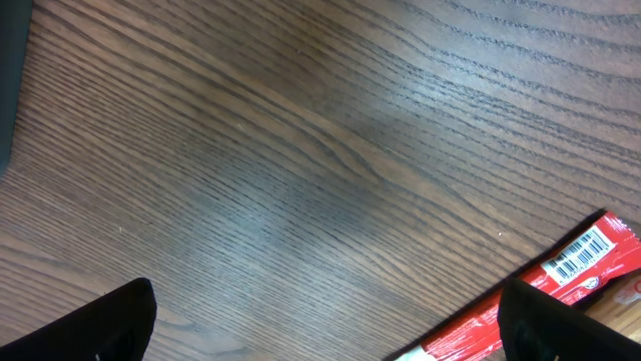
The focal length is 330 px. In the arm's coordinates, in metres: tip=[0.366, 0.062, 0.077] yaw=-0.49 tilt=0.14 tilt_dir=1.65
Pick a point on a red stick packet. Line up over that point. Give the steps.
Red stick packet: at (599, 256)
Going straight down, the gripper lands at: (332, 192)
Error right in the picture ≈ 0.139 m
Error up in the picture ≈ -0.028 m
Picture right, in the arm's axes = (cos(yaw), sin(yaw)) = (cos(-0.49), sin(-0.49)) = (0.882, -0.471)
Picture up, in the arm's axes = (-sin(yaw), cos(yaw)) = (0.471, 0.882)
Move = error right · picture right + error up · picture up = 0.139 · (0.882, -0.471) + (-0.028) · (0.471, 0.882) = (0.109, -0.090) m
Target = tip + move = (0.366, 0.062) + (0.109, -0.090) = (0.475, -0.028) m
Length of the move = √(0.109² + (-0.090)²) = 0.141 m
Lined up before the move (within 0.02 m)? 0.141 ≥ 0.02, so no
